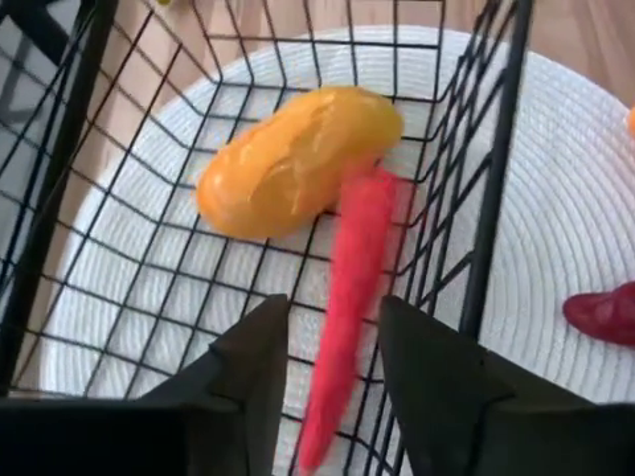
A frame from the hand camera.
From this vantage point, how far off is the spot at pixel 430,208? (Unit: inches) Estimated at 9.1in.
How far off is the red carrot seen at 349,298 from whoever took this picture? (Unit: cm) Roughly 21.4cm.
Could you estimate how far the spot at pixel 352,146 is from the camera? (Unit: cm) The spot at pixel 352,146 sits about 21.5cm away.
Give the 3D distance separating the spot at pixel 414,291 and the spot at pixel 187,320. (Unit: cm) Estimated: 12.4cm.
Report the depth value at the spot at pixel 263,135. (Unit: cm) 21.2cm from the camera.
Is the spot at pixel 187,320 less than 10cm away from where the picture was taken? No
